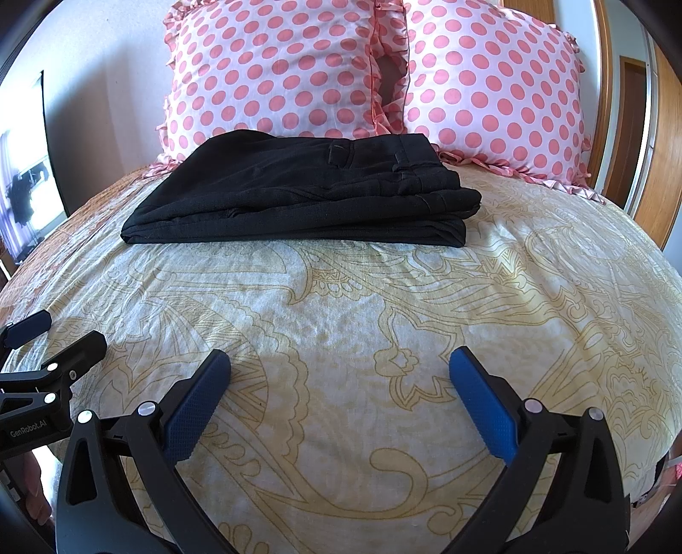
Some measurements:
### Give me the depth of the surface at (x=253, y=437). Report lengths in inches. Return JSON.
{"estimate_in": 3.4}

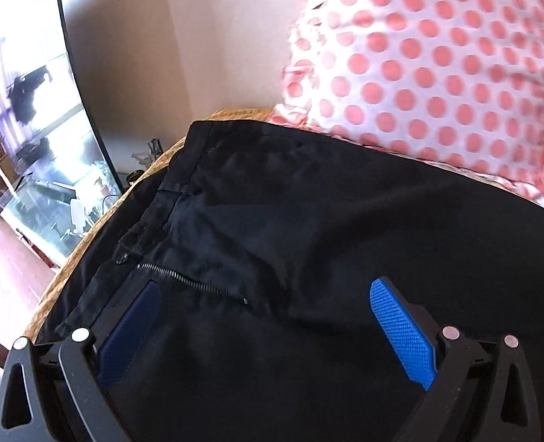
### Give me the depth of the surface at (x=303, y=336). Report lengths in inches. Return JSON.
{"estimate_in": 6.4}

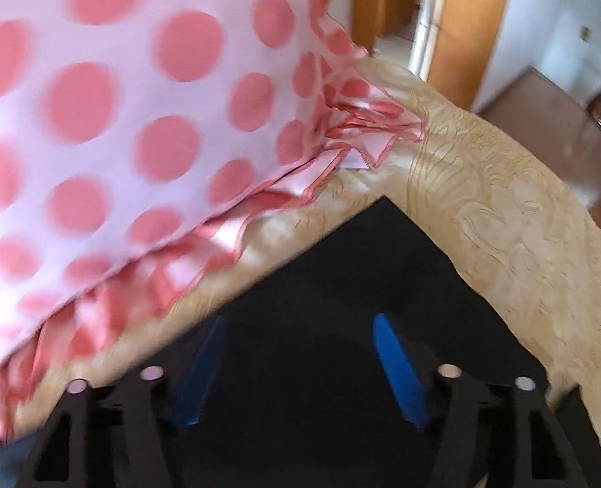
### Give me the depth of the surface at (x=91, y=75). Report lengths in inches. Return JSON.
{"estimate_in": 2.5}

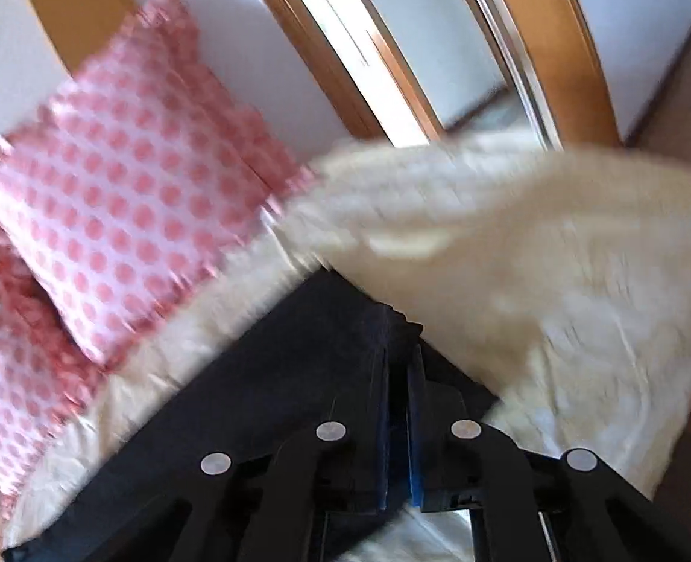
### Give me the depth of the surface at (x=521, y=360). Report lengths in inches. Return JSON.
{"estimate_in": 5.4}

